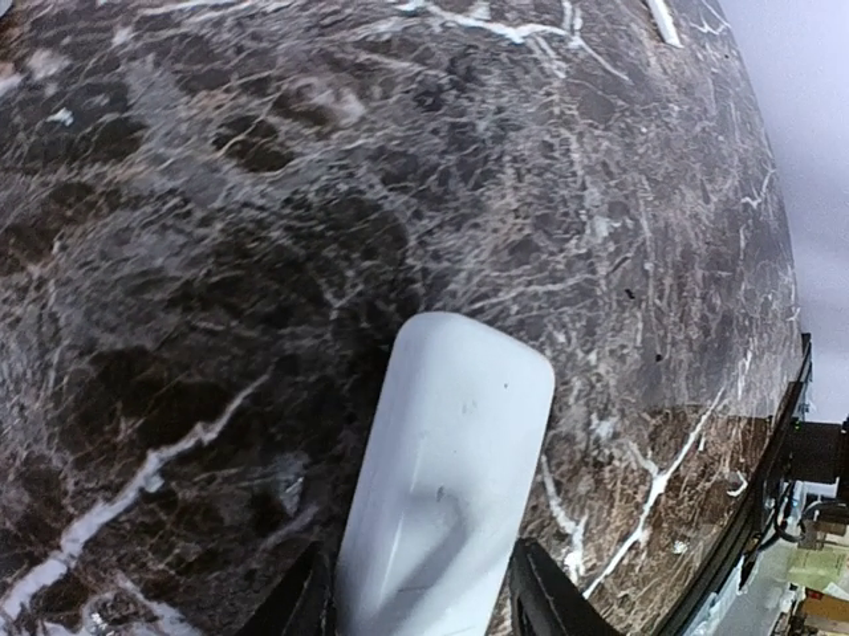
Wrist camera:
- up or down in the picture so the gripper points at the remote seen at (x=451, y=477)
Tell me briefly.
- Camera frame says up.
